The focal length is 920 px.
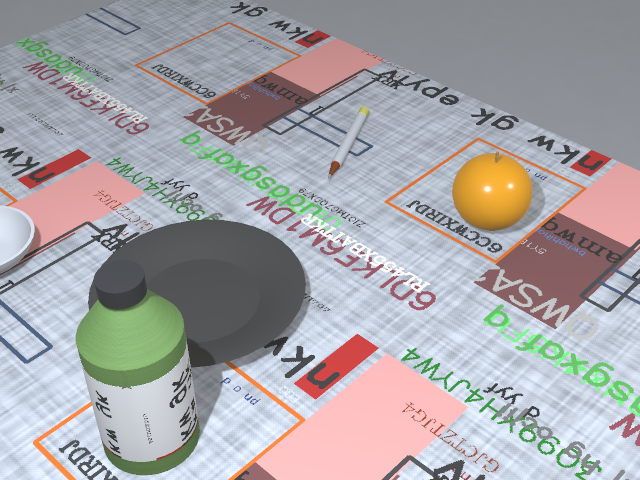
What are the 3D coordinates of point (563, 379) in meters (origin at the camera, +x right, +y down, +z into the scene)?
(0.181, 0.104, 0.683)

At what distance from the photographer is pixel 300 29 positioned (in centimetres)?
111.7

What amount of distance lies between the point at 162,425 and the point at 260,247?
226 millimetres

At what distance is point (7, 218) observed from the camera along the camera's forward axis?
81.2 cm

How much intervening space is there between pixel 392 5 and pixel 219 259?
249.5 cm

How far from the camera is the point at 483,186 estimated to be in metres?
0.777

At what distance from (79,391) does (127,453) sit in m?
0.092

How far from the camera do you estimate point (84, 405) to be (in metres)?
0.670

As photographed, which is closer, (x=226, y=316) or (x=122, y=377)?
(x=122, y=377)

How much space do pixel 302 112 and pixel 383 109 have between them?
86 millimetres

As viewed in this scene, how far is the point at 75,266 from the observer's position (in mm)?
788

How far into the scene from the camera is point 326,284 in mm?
766

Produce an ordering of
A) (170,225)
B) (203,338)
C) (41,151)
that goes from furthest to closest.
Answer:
(41,151), (170,225), (203,338)

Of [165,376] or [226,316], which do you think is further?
[226,316]

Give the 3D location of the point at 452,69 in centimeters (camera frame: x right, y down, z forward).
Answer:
(40.1, -51.6, 278.4)

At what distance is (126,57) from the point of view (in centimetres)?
106.8

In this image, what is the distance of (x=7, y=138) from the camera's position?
941 mm
